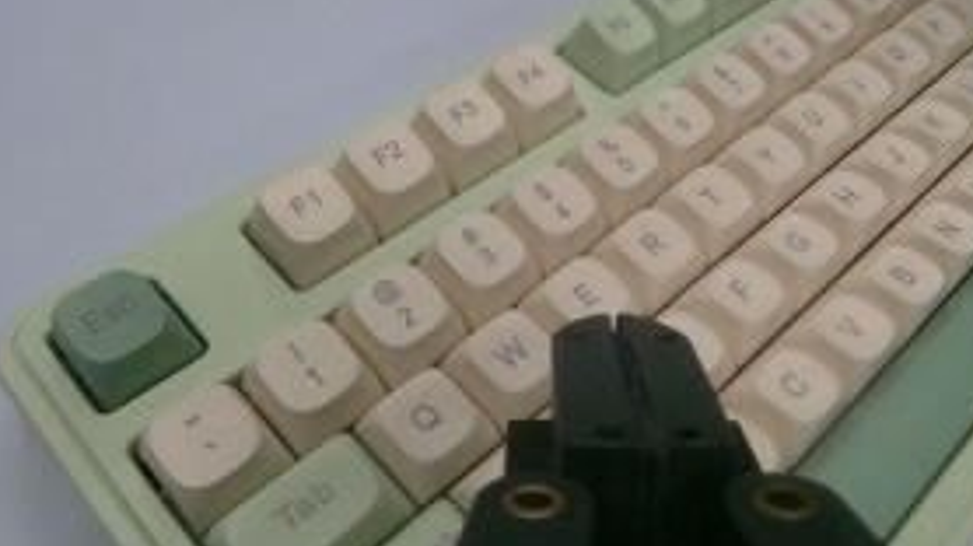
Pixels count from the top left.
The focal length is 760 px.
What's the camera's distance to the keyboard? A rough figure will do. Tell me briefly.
Close to 16cm.

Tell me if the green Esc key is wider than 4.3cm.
no

